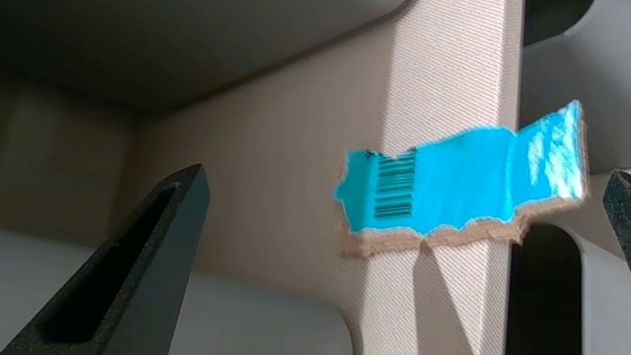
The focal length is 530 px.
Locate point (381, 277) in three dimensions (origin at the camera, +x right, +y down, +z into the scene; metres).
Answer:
(0.034, 0.051, 0.265)

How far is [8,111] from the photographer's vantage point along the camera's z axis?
48.1 centimetres

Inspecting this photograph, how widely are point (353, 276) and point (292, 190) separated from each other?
0.265 ft

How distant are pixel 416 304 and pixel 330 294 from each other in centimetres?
6.0

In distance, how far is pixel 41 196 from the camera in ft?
1.67

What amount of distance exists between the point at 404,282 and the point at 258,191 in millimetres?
144

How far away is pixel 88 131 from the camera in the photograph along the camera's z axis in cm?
52.1

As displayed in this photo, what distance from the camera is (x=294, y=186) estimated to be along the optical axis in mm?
338

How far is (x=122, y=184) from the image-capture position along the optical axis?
21.06 inches

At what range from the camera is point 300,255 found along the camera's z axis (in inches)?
12.44

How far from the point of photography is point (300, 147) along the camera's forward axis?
338 mm

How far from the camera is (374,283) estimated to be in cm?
26.8

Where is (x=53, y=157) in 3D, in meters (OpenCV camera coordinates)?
(-0.239, -0.018, 0.509)

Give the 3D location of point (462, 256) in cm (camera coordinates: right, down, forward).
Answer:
(6.4, 3.4, 22.5)

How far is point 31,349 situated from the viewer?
0.08 m
